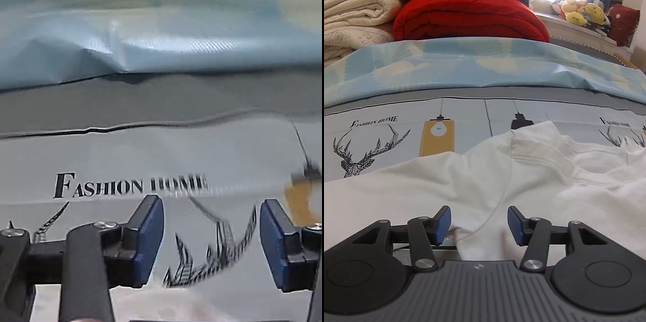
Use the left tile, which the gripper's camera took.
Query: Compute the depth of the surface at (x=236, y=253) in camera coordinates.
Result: 28.1 centimetres.
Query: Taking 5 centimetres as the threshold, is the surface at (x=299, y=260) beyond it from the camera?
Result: Yes.
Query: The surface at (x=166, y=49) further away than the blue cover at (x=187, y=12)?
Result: No.
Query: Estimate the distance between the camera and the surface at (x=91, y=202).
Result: 32.2 centimetres.
